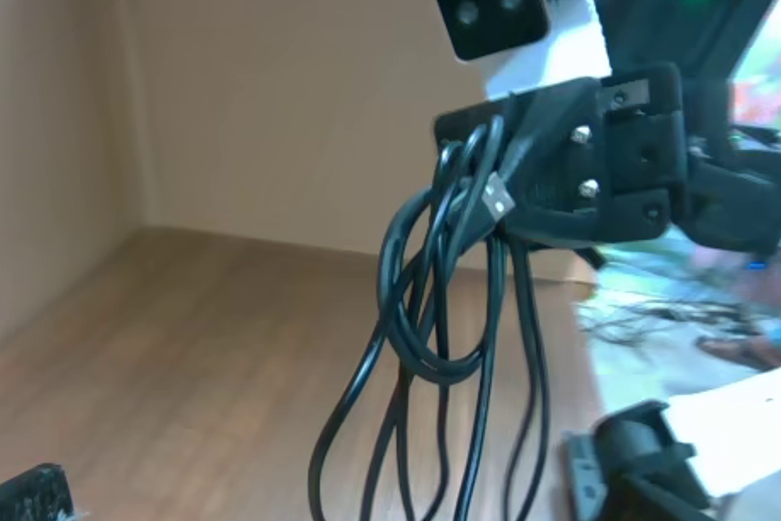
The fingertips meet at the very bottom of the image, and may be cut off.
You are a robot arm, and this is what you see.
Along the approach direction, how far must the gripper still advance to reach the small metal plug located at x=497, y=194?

0.120m.

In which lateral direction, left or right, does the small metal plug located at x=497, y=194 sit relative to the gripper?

Right for the small metal plug located at x=497, y=194.

